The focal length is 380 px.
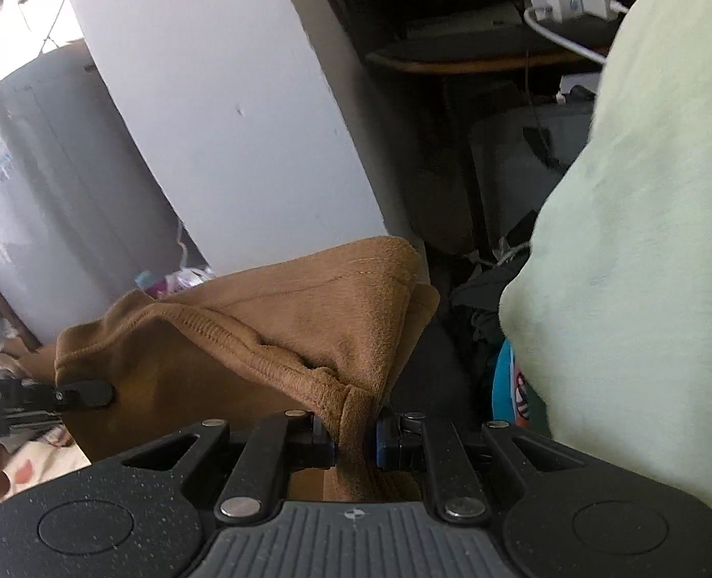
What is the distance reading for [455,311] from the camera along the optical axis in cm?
41.3

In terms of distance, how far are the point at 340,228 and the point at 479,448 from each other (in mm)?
356

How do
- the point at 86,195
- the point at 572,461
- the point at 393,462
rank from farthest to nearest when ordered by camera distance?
the point at 86,195
the point at 393,462
the point at 572,461

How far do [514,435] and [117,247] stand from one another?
0.769 metres

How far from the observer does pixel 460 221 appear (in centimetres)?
65.4

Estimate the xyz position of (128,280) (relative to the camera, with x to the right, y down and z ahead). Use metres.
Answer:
(-0.441, -0.021, 0.661)

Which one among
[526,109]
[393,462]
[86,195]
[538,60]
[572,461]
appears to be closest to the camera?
[572,461]

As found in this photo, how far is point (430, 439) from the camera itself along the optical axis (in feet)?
0.271

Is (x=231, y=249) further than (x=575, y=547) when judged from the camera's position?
Yes

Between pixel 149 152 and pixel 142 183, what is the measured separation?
0.428 metres

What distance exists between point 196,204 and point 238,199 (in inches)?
2.14

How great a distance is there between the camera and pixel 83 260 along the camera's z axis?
1.930ft

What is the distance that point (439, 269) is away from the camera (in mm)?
703

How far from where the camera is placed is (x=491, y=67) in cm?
39.3

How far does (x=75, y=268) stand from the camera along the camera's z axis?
58.7cm

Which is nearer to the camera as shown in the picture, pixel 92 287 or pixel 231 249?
pixel 231 249

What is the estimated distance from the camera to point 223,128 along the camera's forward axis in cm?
35.5

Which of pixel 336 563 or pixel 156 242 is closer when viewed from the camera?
pixel 336 563

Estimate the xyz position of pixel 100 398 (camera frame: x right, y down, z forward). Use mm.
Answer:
(-160, 67, 197)

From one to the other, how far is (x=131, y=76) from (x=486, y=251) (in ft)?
1.745

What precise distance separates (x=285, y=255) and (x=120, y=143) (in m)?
0.548

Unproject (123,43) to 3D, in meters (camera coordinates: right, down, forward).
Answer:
(-0.246, -0.267, 0.294)

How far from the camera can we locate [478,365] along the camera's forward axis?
36.1 cm
